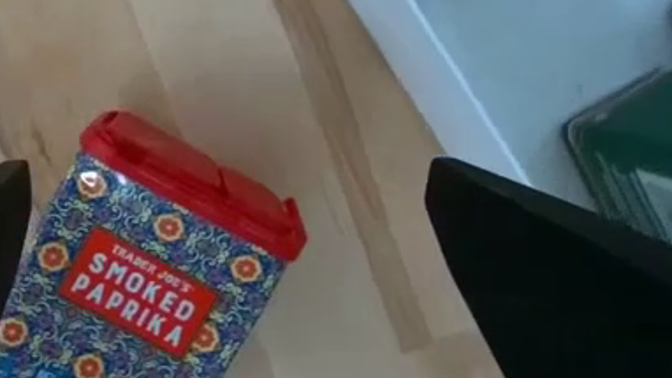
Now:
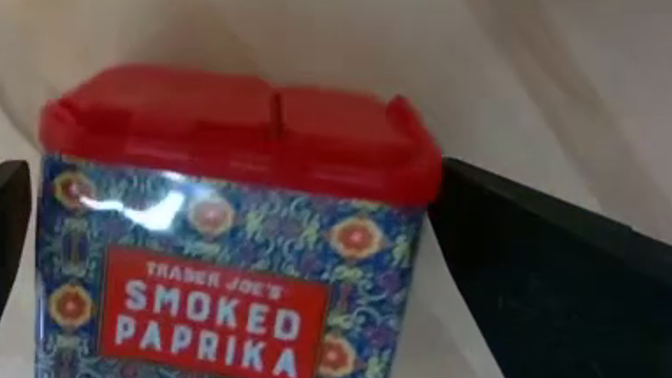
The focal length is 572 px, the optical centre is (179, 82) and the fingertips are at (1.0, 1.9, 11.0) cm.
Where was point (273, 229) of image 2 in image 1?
[201, 248]
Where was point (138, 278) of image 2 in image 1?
[104, 252]
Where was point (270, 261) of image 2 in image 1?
[190, 267]
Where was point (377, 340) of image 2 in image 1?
[234, 334]
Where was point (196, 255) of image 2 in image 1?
[147, 249]
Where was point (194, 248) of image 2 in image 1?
[148, 245]
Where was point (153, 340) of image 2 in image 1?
[96, 296]
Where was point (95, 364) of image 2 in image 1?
[52, 300]
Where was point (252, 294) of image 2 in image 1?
[171, 285]
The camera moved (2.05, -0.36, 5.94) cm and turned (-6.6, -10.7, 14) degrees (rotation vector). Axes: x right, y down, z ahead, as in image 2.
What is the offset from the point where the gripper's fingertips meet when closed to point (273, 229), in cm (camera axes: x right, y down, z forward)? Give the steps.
In image 1: (201, 248)
Lens distortion: small
With the camera's turn undone = (201, 248) rotated by (6.6, 10.7, -14) degrees = (339, 160)
Shift in y = 160 − 229 = -69 px
Pixels from centre = 160 − 82 = 78 px
Depth = (focal length × move down − pixels from centre × move ahead) / shift = (572 × (-0.36) − 78 × 5.94) / (-69) = (-205.92 − 463.32) / (-69) = -669.24 / (-69) = 9.7 cm
Right of the camera = (x − centre x) × depth / focal length = (273 − 179) × 9.7 / 572 = 1.6 cm
Down from the camera = (y − centre y) × depth / focal length = (229 − 82) × 9.7 / 572 = 2.5 cm
Offset = (right, down, depth) − fingertips = (1.6, 2.5, 9.7) − (1.0, 1.9, 11.0) = (0.6, 0.6, -1.3) cm
If I closed now, would that point be between the fingertips? yes
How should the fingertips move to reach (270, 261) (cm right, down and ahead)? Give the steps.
In image 1: (190, 267)
Lens distortion: small
With the camera's turn undone = (190, 267) rotated by (6.6, 10.7, -14) degrees = (333, 180)
Shift in y = 180 − 261 = -81 px
Pixels from centre = 180 − 82 = 98 px
Depth = (focal length × move down − pixels from centre × move ahead) / shift = (572 × (-0.36) − 98 × 5.94) / (-81) = (-205.92 − 582.12) / (-81) = -788.04 / (-81) = 9.7 cm
Right of the camera = (x − centre x) × depth / focal length = (270 − 179) × 9.7 / 572 = 1.5 cm
Down from the camera = (y − centre y) × depth / focal length = (261 − 82) × 9.7 / 572 = 3.0 cm
Offset = (right, down, depth) − fingertips = (1.5, 3.0, 9.7) − (1.0, 1.9, 11.0) = (0.5, 1.1, -1.3) cm
If I closed now, would that point be between the fingertips? yes
